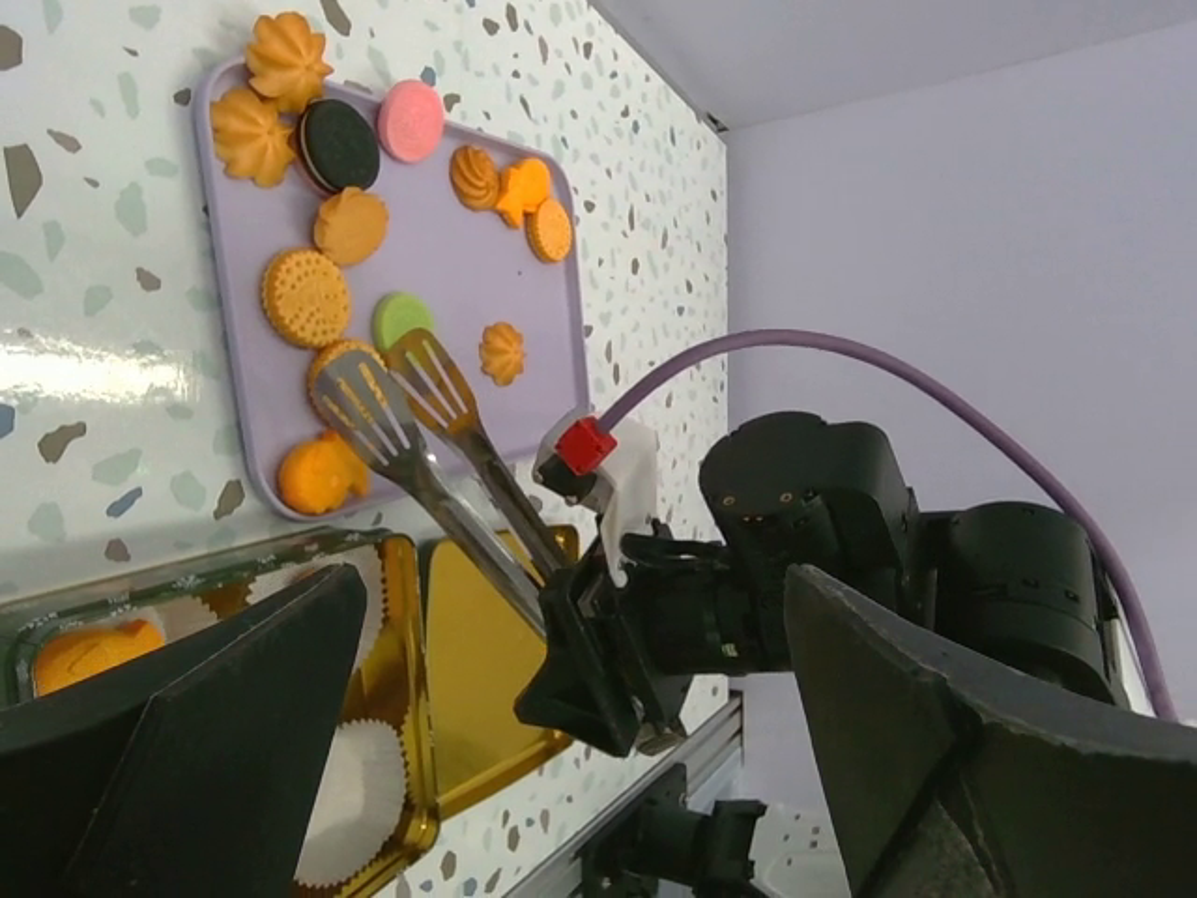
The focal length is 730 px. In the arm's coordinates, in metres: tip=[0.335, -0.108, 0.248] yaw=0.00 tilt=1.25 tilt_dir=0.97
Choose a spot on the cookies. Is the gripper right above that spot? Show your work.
Cookies: at (307, 296)
Going straight down, the gripper lands at: (27, 538)
Error right in the picture ≈ 0.107 m
Error up in the picture ≈ 0.114 m
Picture right, in the arm's axes = (cos(yaw), sin(yaw)) = (cos(0.00), sin(0.00)) = (1.000, 0.000)
Picture up, in the arm's axes = (-sin(yaw), cos(yaw)) = (0.000, 1.000)
Move = error right * picture right + error up * picture up = 0.107 * (1.000, 0.000) + 0.114 * (0.000, 1.000) = (0.107, 0.114) m
New position = tip + move = (0.335, -0.108) + (0.107, 0.114) = (0.442, 0.006) m
Length of the move = sqrt(0.107^2 + 0.114^2) = 0.156 m
Lined up (within 0.02 m)? 0.156 >= 0.02, so no
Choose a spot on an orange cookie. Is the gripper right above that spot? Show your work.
Orange cookie: at (320, 474)
Going straight down, the gripper lands at: (27, 538)
Error right in the picture ≈ 0.113 m
Error up in the picture ≈ 0.027 m
Picture right, in the arm's axes = (cos(yaw), sin(yaw)) = (cos(0.00), sin(0.00)) = (1.000, 0.000)
Picture up, in the arm's axes = (-sin(yaw), cos(yaw)) = (0.000, 1.000)
Move = error right * picture right + error up * picture up = 0.113 * (1.000, 0.000) + 0.027 * (0.000, 1.000) = (0.113, 0.027) m
New position = tip + move = (0.335, -0.108) + (0.113, 0.027) = (0.448, -0.081) m
Length of the move = sqrt(0.113^2 + 0.027^2) = 0.116 m
Lined up (within 0.02 m)? 0.116 >= 0.02, so no
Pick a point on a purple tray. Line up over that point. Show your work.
Purple tray: at (505, 264)
Going straight down, the gripper lands at: (27, 538)
Error right in the picture ≈ 0.278 m
Error up in the picture ≈ 0.180 m
Picture right, in the arm's axes = (cos(yaw), sin(yaw)) = (cos(0.00), sin(0.00)) = (1.000, 0.000)
Picture up, in the arm's axes = (-sin(yaw), cos(yaw)) = (0.000, 1.000)
Move = error right * picture right + error up * picture up = 0.278 * (1.000, 0.000) + 0.180 * (0.000, 1.000) = (0.278, 0.180) m
New position = tip + move = (0.335, -0.108) + (0.278, 0.180) = (0.613, 0.072) m
Length of the move = sqrt(0.278^2 + 0.180^2) = 0.331 m
Lined up to begin with (within 0.02 m)? 0.331 >= 0.02, so no
